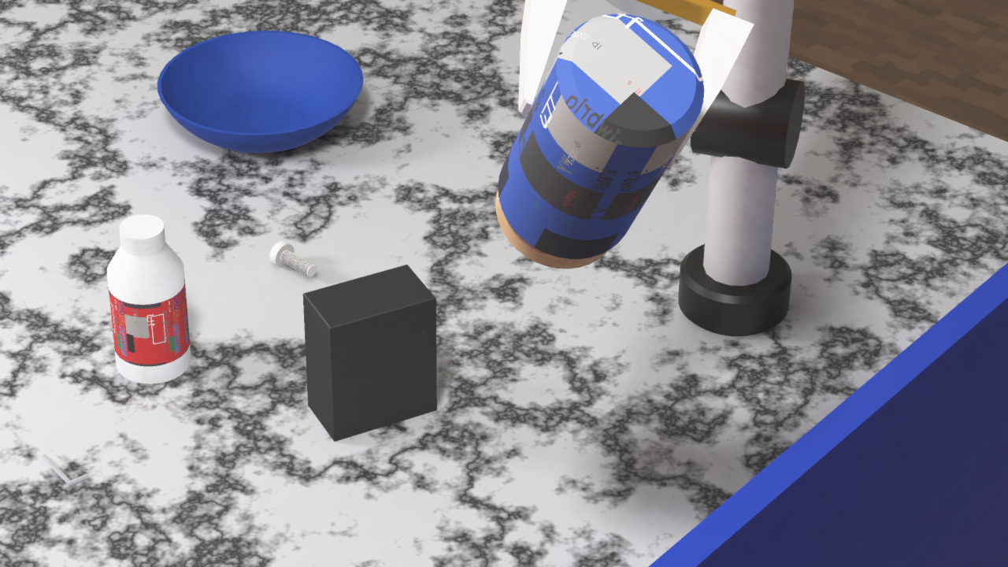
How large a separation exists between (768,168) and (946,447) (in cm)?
23.9

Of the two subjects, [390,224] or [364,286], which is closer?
[364,286]

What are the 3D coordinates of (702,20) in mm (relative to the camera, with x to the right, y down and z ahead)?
(105, -139, 1310)

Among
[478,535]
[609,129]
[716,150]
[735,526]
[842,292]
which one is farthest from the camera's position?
[842,292]

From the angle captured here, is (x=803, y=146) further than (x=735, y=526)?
Yes

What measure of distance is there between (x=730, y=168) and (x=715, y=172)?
0.016 meters

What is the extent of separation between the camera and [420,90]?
2034 millimetres

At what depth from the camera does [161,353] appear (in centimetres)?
169.5

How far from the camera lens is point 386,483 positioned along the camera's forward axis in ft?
5.324

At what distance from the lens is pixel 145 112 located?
2.002 m

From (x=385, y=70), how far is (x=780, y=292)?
0.466 meters

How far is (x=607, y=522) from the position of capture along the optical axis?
62.70 inches

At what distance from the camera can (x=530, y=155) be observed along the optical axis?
1.238 meters

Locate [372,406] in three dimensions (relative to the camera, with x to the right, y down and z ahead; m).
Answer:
(-0.088, 0.083, 1.655)

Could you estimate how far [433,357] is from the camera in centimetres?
165.8

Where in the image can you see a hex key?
(62, 474)

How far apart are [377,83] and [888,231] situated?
0.449 meters

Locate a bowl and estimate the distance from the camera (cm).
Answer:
(261, 89), 202.0 cm

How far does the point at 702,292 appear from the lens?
1.747 metres
